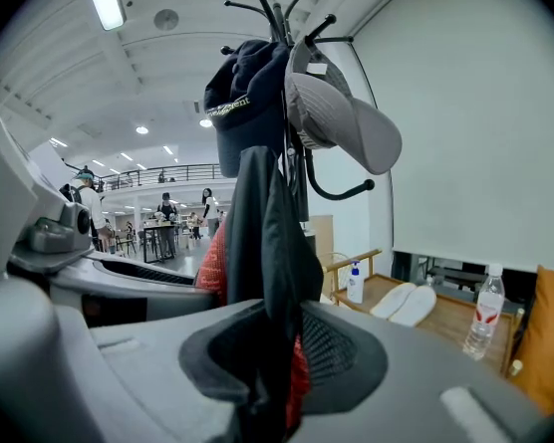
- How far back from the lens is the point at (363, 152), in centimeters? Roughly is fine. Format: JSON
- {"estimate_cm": 12}
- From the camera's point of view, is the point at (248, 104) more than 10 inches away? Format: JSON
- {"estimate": false}
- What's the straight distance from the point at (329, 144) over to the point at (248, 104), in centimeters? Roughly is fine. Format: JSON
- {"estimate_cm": 13}
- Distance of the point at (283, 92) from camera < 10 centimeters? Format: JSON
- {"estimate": false}
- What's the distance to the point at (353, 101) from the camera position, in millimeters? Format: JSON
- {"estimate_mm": 194}
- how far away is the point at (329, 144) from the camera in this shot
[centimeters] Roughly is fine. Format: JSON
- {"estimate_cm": 20}
